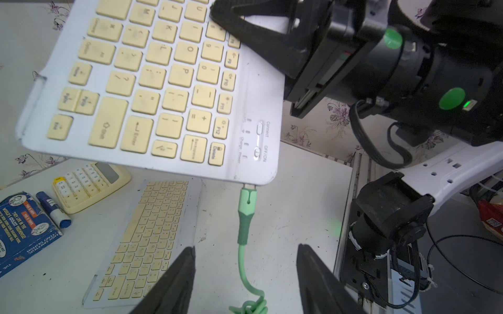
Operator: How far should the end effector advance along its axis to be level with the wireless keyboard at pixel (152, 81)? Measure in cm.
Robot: 5.6 centimeters
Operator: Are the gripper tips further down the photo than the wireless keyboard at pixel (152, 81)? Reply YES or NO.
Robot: YES
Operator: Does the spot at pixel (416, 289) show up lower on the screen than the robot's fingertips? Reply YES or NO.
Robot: YES
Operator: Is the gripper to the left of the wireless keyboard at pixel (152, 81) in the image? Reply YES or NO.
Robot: NO
